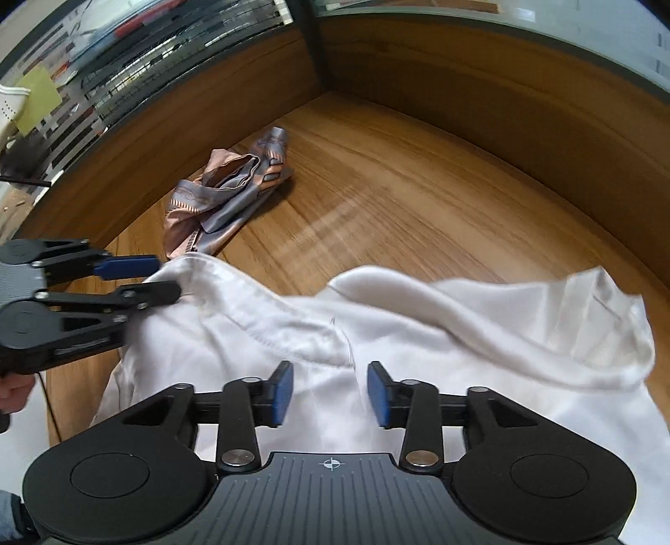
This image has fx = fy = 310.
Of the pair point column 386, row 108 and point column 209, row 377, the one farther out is point column 386, row 108.
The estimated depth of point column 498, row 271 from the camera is 19.6 cm.
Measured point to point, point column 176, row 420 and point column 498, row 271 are 20.6 cm apart.
